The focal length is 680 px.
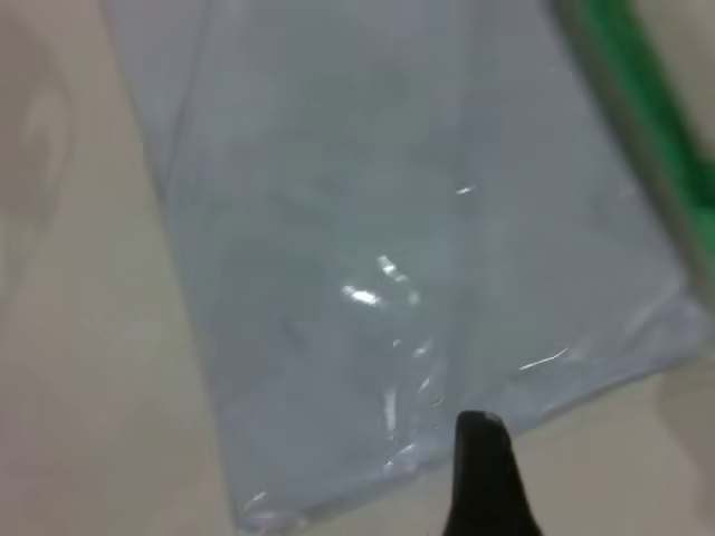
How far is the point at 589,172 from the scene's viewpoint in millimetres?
226

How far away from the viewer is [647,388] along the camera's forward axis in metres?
0.21

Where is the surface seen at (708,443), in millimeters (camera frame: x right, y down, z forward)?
(106, 50, 203)

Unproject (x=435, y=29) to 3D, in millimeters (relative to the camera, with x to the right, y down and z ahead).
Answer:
(32, -94, 263)

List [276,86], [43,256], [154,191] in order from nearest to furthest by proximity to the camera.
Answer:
[276,86] < [154,191] < [43,256]

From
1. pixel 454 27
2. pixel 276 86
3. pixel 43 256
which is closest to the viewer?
pixel 454 27

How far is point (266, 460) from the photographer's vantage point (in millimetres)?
309

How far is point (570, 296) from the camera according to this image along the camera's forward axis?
228 millimetres

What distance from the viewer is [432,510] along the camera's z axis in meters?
0.26

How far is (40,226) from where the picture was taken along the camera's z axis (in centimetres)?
43.1

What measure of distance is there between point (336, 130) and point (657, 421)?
166 millimetres

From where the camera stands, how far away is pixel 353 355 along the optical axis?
0.28 m

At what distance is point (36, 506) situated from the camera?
0.43m

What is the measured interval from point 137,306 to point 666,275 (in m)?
0.27

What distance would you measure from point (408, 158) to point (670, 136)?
9.4 cm

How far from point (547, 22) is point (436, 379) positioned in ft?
0.44

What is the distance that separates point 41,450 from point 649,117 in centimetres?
39.2

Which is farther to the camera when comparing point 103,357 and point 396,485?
point 103,357

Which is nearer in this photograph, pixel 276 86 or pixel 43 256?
pixel 276 86

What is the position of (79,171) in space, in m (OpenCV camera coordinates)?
(-0.161, -0.061, 0.406)

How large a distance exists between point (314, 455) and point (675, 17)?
0.21 m

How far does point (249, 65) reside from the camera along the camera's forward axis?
0.32 metres
